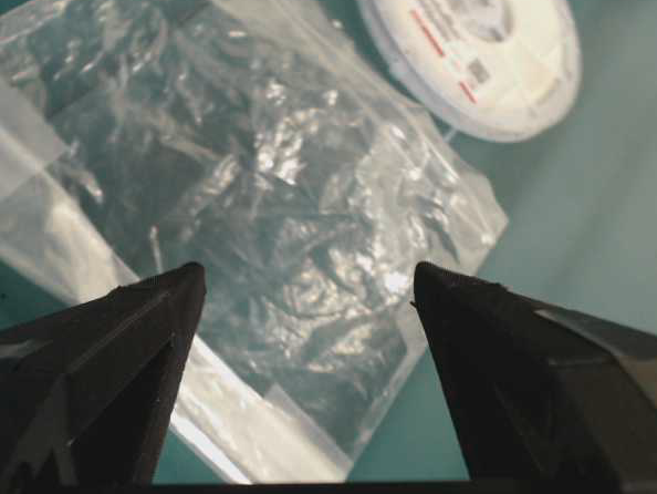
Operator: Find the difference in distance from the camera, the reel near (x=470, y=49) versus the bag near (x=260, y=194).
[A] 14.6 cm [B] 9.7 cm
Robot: B
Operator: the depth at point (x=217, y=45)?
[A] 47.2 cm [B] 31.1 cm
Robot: B
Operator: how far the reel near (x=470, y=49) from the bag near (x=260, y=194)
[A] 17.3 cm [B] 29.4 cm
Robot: A
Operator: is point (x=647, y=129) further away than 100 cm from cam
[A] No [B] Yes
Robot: A
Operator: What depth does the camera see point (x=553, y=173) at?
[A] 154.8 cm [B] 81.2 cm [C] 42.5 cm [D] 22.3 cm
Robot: C
